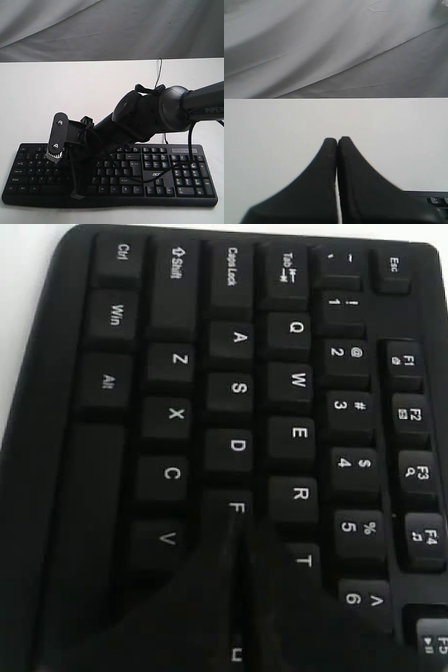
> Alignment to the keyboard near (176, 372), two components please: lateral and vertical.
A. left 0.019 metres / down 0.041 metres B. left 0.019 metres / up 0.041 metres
B
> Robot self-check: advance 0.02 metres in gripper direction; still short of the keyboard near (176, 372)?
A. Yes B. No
A
